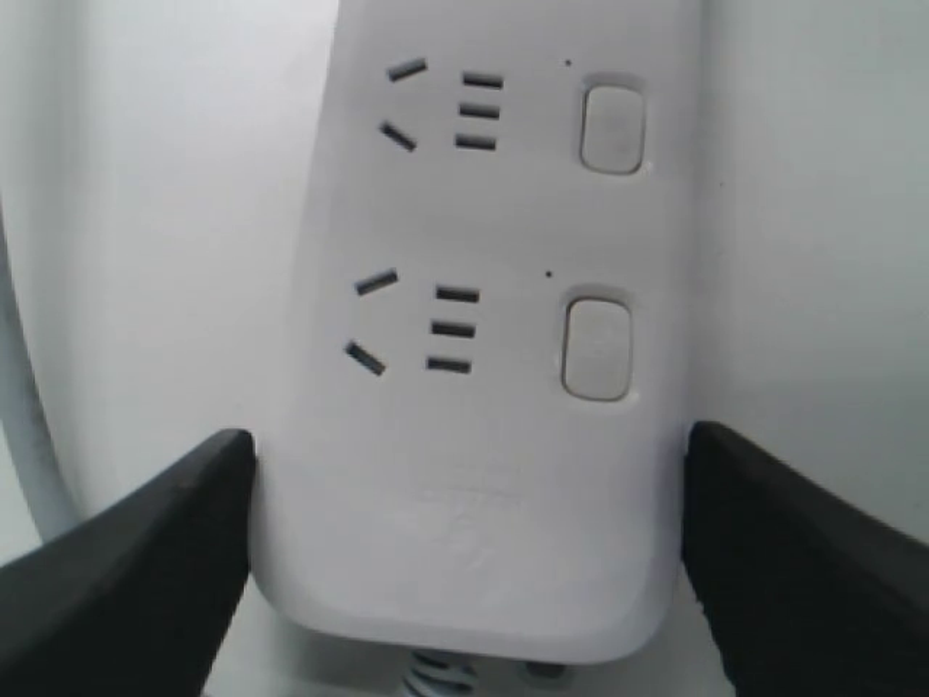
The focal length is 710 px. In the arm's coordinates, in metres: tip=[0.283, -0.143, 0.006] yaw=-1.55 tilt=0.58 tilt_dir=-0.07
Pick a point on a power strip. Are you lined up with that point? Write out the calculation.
Power strip: at (481, 494)
Where the gripper would land: (472, 506)
Gap right in the picture: about 0.001 m
Gap up in the picture: about 0.002 m
Picture right, in the arm's axes = (cos(yaw), sin(yaw)) = (cos(-1.55), sin(-1.55)) = (0.021, -1.000)
Picture up, in the arm's axes = (-sin(yaw), cos(yaw)) = (1.000, 0.021)
Move = gap right * picture right + gap up * picture up = 0.001 * (0.021, -1.000) + 0.002 * (1.000, 0.021) = (0.002, -0.001) m
Target = tip + move = (0.283, -0.143) + (0.002, -0.001) = (0.285, -0.144) m
Distance to move = sqrt(0.002^2 + (-0.001)^2) = 0.002 m
Lined up (within 0.02 m)? 0.002 < 0.02, so yes
